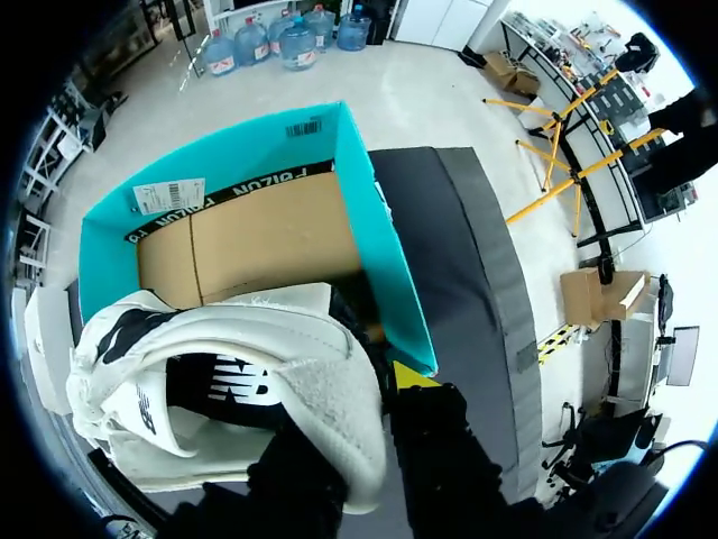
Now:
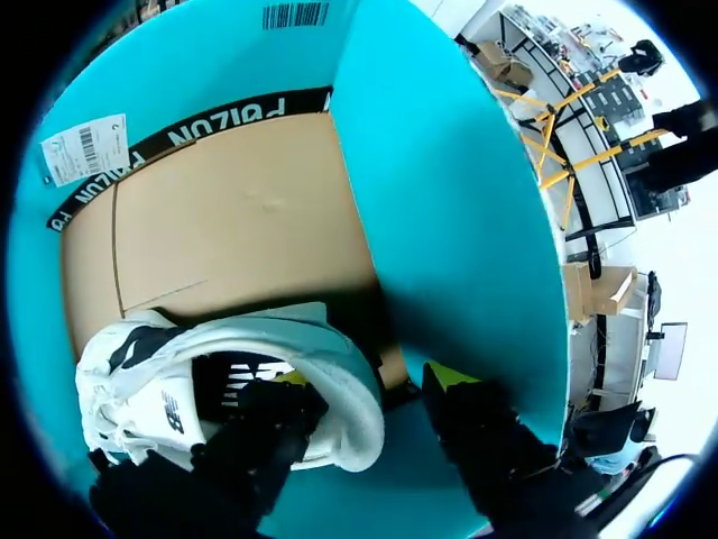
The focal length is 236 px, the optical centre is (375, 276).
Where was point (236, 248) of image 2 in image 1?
[282, 260]
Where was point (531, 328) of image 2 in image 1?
[403, 292]
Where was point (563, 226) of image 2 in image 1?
[574, 232]
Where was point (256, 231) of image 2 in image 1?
[294, 250]
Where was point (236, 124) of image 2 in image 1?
[276, 182]
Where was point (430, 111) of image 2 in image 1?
[367, 199]
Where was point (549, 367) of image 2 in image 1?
[411, 309]
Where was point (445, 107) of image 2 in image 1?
[371, 199]
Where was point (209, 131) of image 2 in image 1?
[259, 187]
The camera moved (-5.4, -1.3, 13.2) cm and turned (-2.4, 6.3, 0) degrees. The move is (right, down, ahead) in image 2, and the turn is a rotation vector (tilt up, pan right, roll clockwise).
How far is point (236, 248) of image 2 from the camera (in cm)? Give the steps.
Match in image 1: (282, 260)
Lens distortion: too large to triangulate
Estimated depth ≈ 16.3 cm
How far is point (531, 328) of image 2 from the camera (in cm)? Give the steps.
Match in image 1: (403, 292)
Lens distortion: too large to triangulate
Estimated depth ≈ 6.9 cm
